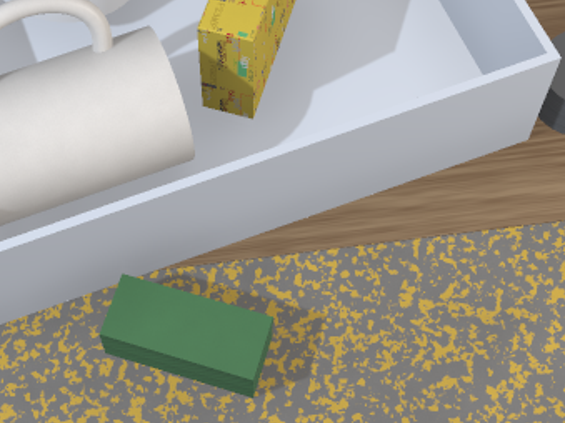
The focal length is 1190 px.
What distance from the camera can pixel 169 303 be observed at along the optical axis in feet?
1.819

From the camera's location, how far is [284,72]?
0.639 m

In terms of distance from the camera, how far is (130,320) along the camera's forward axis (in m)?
0.550

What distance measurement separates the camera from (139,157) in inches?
22.20

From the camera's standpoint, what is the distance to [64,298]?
22.72 inches

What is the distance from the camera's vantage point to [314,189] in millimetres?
579
